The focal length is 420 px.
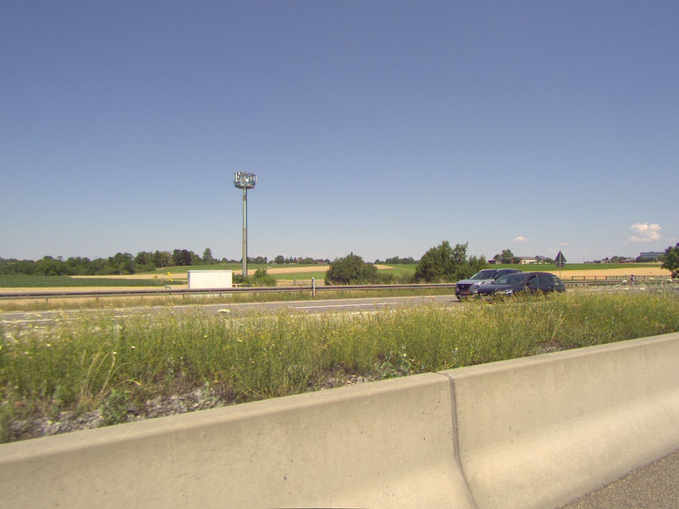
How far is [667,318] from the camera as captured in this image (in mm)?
5648

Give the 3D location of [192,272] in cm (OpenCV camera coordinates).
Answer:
(-852, 97, 2380)

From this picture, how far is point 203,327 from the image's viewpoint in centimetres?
391

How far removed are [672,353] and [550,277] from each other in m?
3.28

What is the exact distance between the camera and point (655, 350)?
389 centimetres

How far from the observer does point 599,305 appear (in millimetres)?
6262

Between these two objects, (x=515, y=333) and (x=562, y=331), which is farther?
(x=562, y=331)

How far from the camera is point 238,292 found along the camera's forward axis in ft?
75.1

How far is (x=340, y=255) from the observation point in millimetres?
77724

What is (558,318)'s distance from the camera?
564 cm

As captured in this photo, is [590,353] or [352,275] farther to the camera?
[352,275]

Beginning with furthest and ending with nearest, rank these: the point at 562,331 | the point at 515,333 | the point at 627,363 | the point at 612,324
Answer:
the point at 562,331, the point at 612,324, the point at 515,333, the point at 627,363

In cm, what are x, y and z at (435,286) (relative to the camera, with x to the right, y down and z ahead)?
(707, 231, 3122)

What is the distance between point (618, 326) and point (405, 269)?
2420 inches

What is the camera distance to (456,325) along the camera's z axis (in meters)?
3.73

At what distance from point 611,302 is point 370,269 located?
67522mm

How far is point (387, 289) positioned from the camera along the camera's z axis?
28.5 metres

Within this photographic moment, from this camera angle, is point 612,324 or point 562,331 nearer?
point 612,324

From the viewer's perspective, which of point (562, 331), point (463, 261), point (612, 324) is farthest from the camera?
point (463, 261)

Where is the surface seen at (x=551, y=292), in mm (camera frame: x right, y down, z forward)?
(3898, 663, 7879)

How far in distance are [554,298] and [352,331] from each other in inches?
167

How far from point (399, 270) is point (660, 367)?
66910 mm

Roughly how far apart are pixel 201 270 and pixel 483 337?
22420 millimetres
